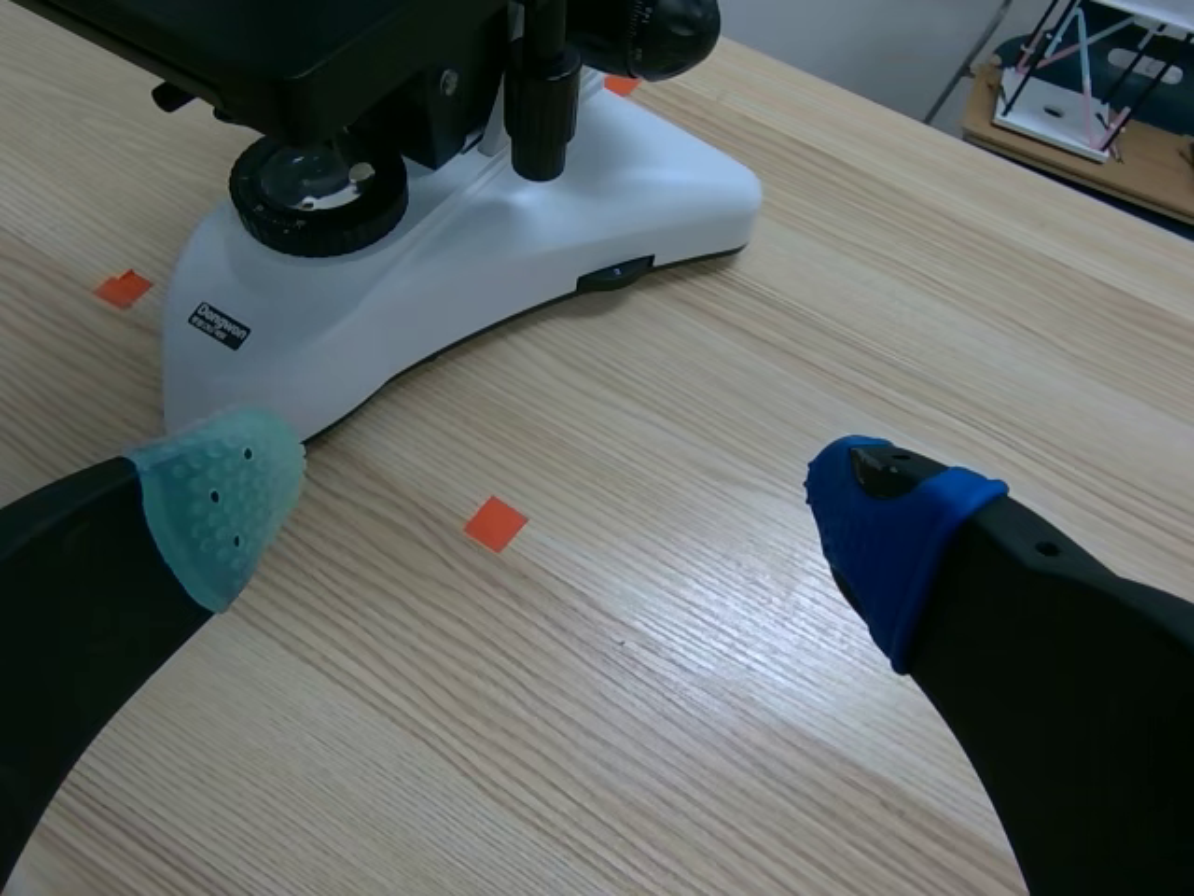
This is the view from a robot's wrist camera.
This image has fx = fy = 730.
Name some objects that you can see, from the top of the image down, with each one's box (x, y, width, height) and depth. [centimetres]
- white metal frame: [993, 0, 201, 162], 100.9 cm
- orange tape square: [95, 271, 58, 39], 34.1 cm
- orange tape square: [465, 497, 63, 56], 30.7 cm

